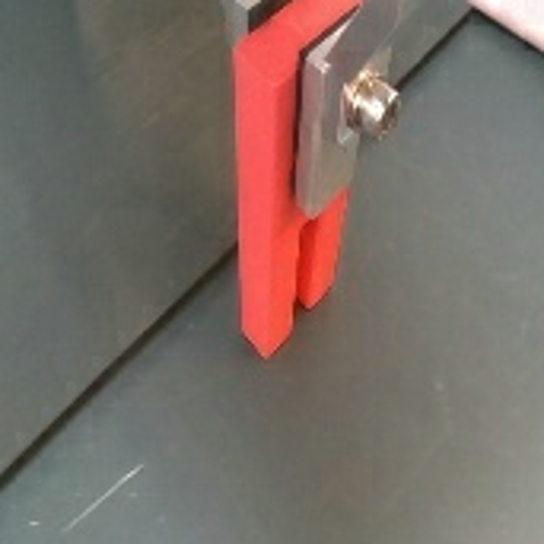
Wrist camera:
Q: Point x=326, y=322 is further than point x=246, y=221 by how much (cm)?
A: 4.6 centimeters
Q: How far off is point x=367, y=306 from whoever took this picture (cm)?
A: 20.8 centimeters
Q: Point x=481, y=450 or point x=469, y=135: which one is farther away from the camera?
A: point x=469, y=135
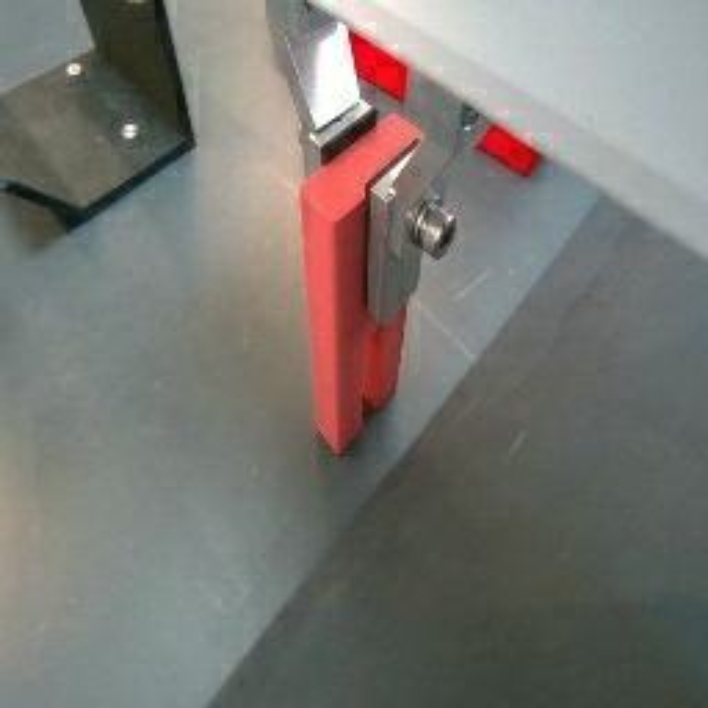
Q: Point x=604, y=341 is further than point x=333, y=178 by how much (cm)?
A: 3.4 centimeters
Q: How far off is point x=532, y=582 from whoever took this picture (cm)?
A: 10.6 centimeters
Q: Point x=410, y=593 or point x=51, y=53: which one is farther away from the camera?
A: point x=51, y=53
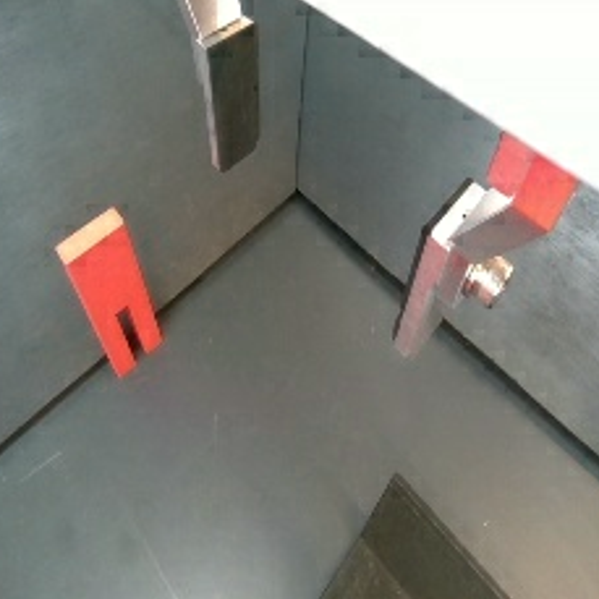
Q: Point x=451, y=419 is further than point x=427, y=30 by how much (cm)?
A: 23.5 centimeters
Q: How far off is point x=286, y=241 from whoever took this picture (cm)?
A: 39.4 centimeters
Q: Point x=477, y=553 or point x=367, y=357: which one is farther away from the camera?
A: point x=367, y=357
